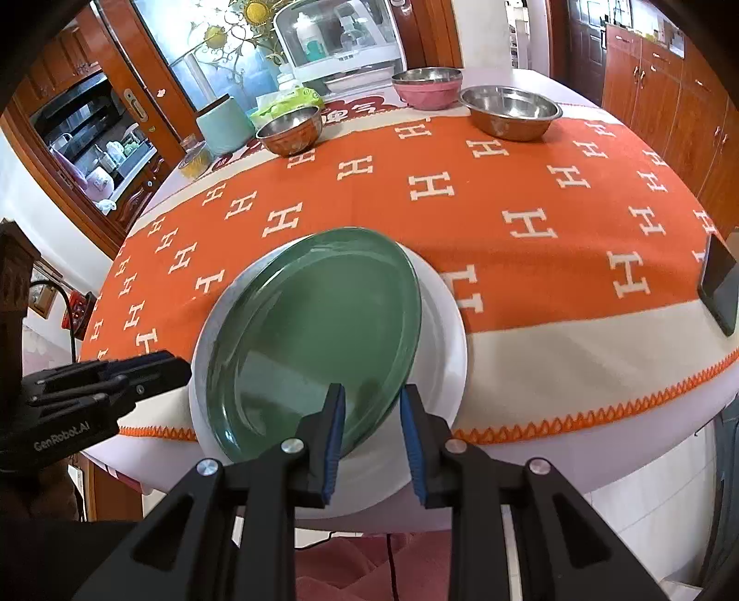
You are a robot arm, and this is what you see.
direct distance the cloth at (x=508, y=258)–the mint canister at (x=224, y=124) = 61.0 cm
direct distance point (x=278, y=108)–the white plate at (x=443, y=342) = 54.7 cm
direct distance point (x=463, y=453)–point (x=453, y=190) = 26.5 cm
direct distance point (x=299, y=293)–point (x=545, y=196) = 25.9 cm
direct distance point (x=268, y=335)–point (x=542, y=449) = 19.6 cm
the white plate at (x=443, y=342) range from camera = 17.4 cm
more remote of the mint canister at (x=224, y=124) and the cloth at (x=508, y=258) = The mint canister
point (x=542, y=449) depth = 14.1 cm
